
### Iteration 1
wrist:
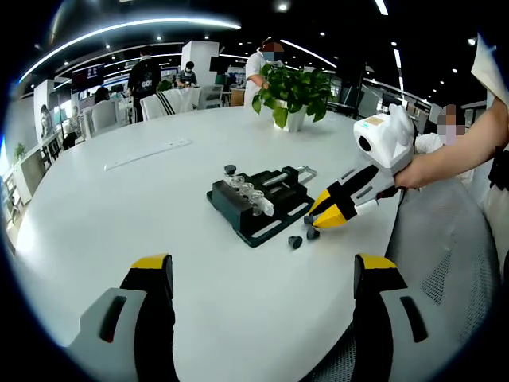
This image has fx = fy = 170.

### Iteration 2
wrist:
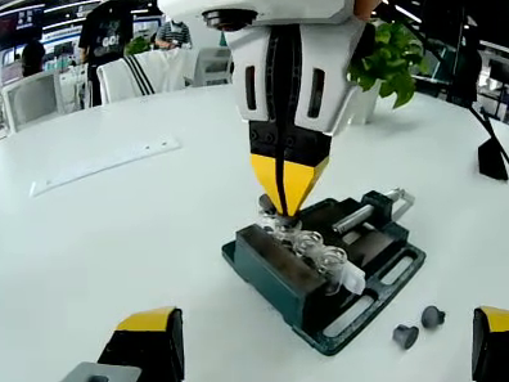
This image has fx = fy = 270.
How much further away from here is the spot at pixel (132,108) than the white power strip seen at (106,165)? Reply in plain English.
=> The spot at pixel (132,108) sits 36.3 cm further back.
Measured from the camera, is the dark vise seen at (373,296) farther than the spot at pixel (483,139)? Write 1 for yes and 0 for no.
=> 0
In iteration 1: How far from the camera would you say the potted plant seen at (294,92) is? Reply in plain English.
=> 57.3 cm.
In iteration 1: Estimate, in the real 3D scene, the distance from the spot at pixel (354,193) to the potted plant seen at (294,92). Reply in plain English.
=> Close to 50.9 cm.
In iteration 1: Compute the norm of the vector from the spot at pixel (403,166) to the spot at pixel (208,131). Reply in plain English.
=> Just about 63.3 cm.
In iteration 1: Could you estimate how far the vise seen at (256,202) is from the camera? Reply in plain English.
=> 22.4 cm or so.
